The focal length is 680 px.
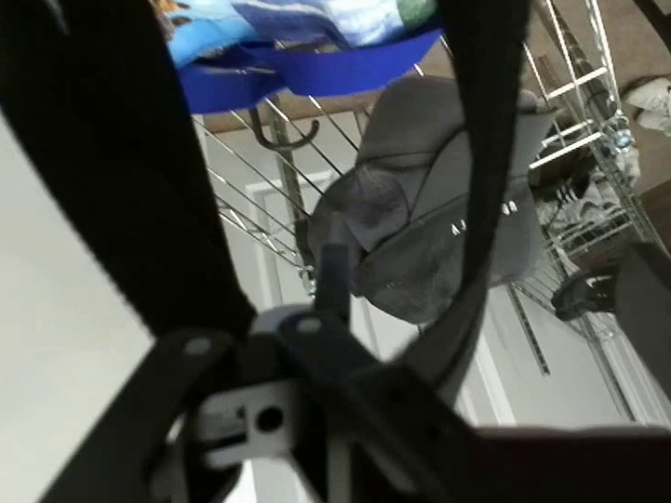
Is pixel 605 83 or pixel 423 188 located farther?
pixel 605 83

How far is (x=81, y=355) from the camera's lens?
0.714 metres

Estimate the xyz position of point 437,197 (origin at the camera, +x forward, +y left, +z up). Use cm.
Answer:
(64.3, -9.8, 5.2)

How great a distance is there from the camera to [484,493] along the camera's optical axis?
7.6cm

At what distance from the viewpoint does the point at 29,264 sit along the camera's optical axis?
707 millimetres

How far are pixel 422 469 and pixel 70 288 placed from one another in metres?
0.715

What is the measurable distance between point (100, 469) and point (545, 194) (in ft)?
7.424

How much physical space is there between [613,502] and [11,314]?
0.681m

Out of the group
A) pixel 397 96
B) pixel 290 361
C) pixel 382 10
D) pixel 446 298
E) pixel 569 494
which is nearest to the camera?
pixel 569 494

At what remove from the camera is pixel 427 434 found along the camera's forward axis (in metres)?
0.089

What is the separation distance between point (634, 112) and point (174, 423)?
8.355ft

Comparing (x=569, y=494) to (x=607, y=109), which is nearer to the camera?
(x=569, y=494)

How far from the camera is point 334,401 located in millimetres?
99

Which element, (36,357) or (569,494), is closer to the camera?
(569,494)

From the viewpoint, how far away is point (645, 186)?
2.894 metres

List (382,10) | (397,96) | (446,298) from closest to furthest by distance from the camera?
1. (382,10)
2. (397,96)
3. (446,298)

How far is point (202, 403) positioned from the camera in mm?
107

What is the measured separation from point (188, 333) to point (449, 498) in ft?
0.195

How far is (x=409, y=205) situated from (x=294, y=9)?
249 mm

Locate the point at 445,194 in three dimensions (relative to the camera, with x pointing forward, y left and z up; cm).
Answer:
(64.1, -10.4, 5.4)

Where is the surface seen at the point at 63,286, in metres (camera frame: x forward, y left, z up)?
(0.730, 0.283, -0.036)

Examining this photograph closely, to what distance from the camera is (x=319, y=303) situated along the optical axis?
137mm

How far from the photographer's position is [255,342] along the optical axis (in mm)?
128
